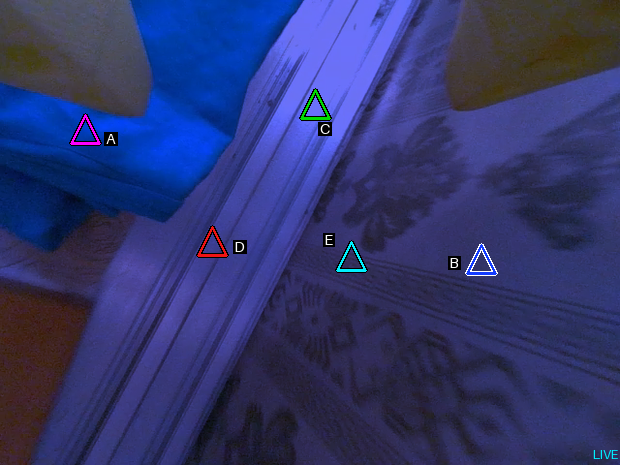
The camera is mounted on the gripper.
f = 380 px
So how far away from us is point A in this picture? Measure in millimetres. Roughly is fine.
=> 107
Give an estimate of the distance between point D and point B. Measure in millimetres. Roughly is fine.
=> 102
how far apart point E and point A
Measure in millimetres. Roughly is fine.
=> 111
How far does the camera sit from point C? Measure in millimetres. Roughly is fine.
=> 203
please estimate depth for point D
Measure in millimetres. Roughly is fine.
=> 157
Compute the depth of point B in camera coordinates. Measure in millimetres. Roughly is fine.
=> 111
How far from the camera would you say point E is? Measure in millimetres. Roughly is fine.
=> 169
